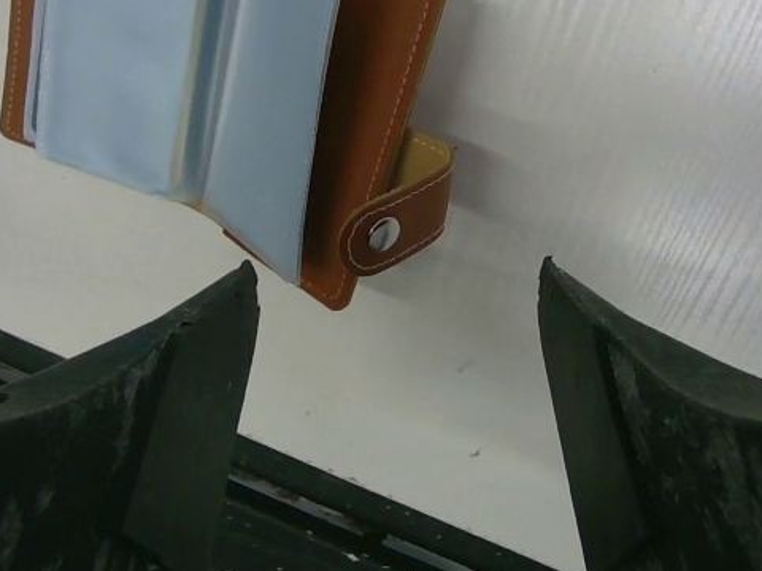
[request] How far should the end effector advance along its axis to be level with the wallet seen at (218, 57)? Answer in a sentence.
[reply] For the fingertips to be even with the wallet seen at (218, 57), the arm must advance 8.5 centimetres.
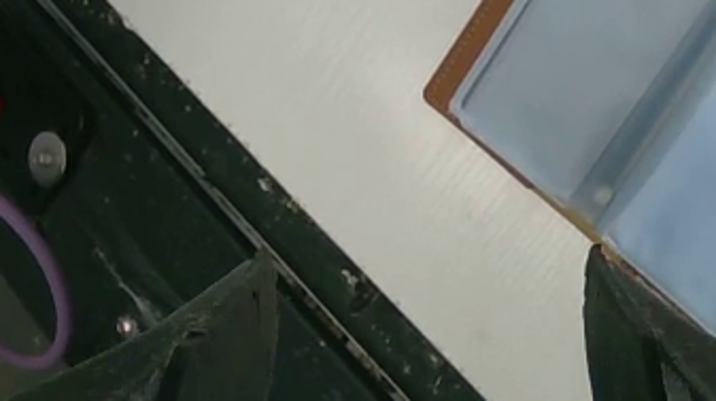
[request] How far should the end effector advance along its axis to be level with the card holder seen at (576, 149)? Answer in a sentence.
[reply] For the fingertips to be even with the card holder seen at (576, 149), the arm must advance 10.8 centimetres.
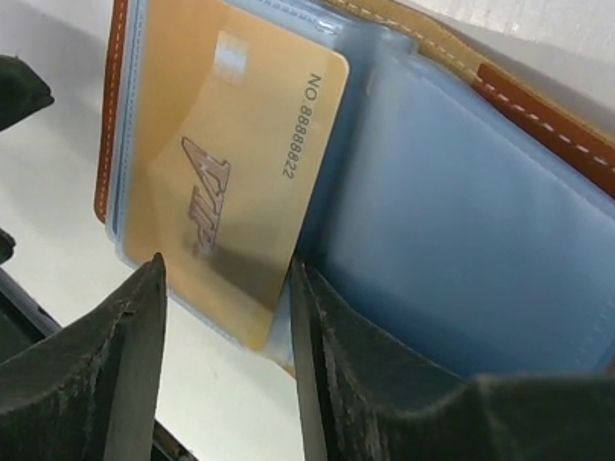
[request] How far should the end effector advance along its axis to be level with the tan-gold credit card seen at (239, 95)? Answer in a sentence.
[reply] For the fingertips to be even with the tan-gold credit card seen at (239, 95), the arm must advance 2.1 centimetres.
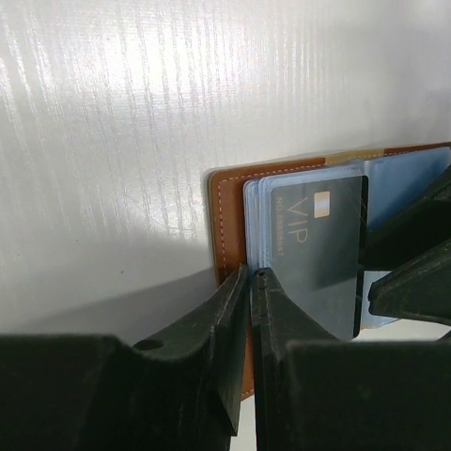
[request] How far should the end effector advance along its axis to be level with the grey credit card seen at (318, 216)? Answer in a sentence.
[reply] For the fingertips to be even with the grey credit card seen at (318, 216), the arm must advance 2.6 centimetres.
